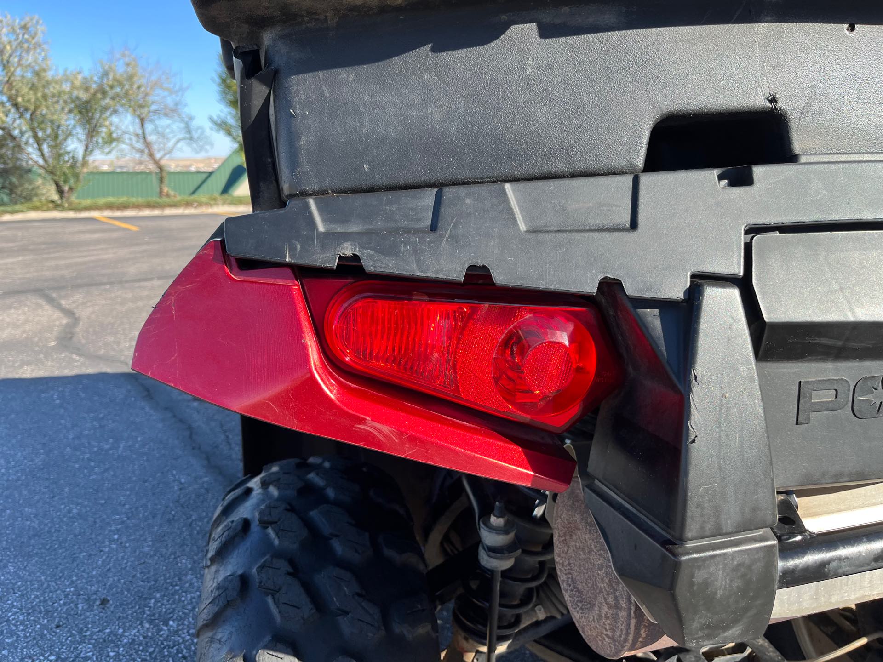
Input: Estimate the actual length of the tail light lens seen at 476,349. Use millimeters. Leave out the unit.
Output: 251
